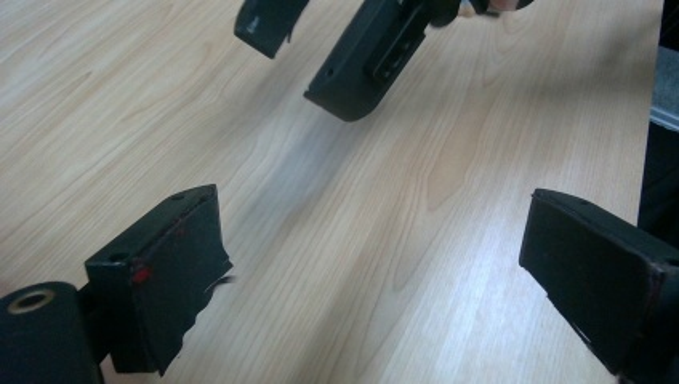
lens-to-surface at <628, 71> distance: 30.1 cm
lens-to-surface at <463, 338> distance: 19.2 cm
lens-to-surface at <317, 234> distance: 21.8 cm
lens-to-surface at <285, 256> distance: 21.0 cm
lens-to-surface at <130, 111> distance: 25.8 cm
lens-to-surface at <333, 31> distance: 30.9 cm
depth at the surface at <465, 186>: 23.9 cm
